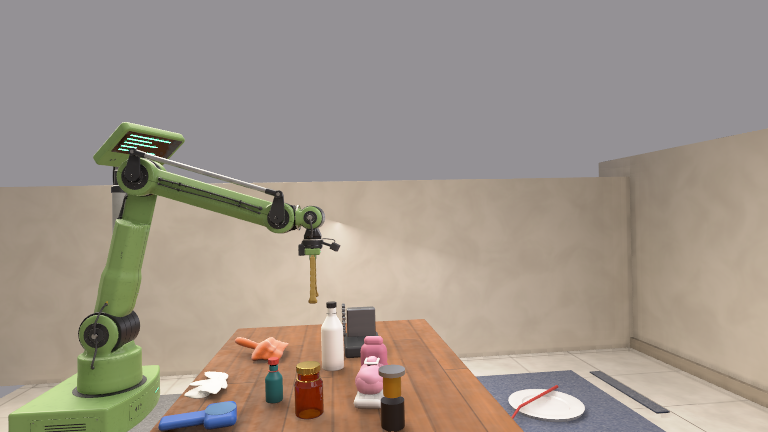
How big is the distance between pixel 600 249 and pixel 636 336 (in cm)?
92.6

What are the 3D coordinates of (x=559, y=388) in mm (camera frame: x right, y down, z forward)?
(1345, 1322, 3429)

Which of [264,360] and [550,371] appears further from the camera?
[550,371]

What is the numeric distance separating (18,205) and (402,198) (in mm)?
3325

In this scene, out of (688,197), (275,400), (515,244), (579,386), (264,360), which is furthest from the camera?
(515,244)

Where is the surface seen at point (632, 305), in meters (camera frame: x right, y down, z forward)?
(2.474, 0.891, 4.456)

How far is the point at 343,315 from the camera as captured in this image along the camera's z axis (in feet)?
6.33

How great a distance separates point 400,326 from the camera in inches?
94.22

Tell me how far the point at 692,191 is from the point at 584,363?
1.73 metres

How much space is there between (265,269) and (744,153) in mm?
3870

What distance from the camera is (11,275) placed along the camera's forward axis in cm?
382.6

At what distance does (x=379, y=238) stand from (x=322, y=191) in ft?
2.24

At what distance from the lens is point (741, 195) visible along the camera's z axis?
10.619 ft

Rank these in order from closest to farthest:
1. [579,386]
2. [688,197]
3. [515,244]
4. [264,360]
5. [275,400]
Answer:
[275,400] < [264,360] < [579,386] < [688,197] < [515,244]

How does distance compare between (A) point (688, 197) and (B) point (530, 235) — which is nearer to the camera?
(A) point (688, 197)

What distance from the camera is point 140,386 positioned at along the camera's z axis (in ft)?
4.67

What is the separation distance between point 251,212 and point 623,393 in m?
3.23

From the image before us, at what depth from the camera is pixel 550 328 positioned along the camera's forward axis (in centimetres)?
436.1

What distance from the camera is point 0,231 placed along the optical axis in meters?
3.82

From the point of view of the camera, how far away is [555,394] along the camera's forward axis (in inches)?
128.56

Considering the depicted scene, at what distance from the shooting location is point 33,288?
3846 millimetres

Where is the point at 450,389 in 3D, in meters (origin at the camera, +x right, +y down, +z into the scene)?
(0.226, 0.589, 1.519)

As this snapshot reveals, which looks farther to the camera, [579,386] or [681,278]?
[681,278]
